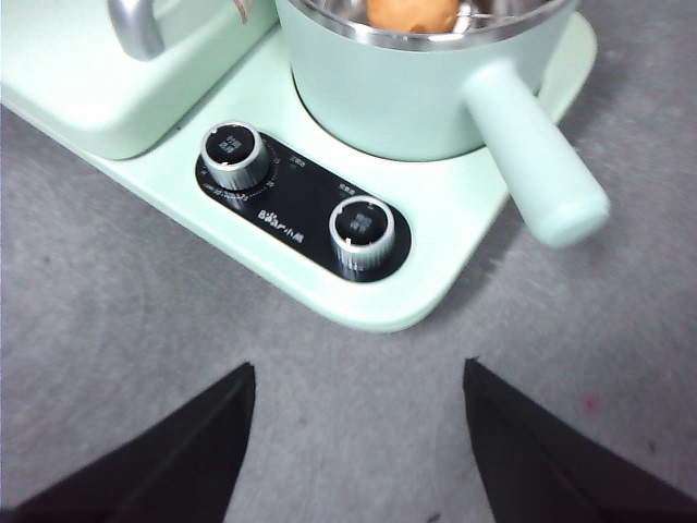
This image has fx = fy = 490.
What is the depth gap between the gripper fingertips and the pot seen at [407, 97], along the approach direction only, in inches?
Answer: 5.5 inches
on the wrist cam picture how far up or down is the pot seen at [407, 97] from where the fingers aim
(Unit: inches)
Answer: up by 2.3 inches
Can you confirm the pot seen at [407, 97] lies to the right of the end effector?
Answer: yes
